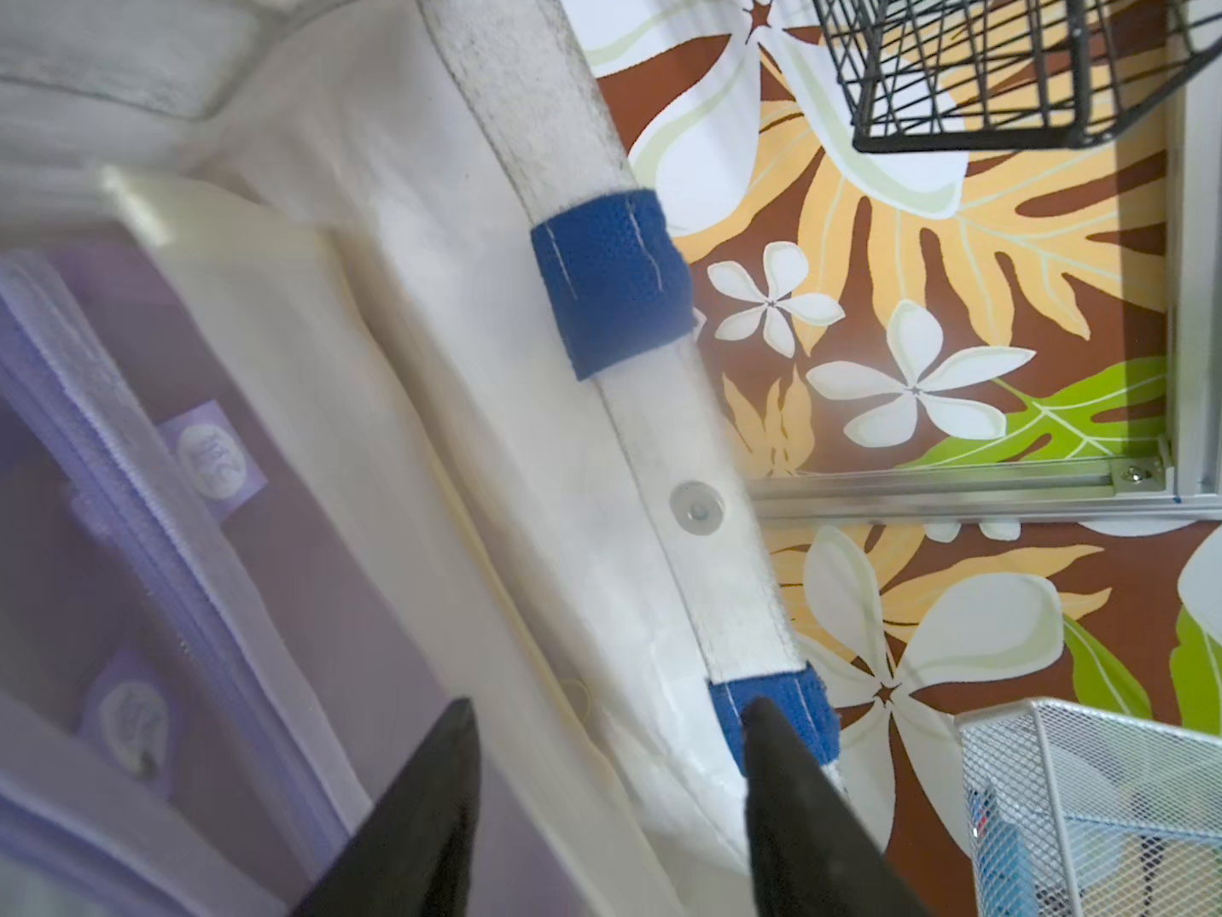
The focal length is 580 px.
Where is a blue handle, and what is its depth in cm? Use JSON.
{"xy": [606, 281], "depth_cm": 14.2}
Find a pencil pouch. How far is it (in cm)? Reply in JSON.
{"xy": [150, 470], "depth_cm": 9.1}
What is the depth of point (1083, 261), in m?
0.325
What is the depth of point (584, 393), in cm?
16.0
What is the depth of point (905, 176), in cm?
32.2
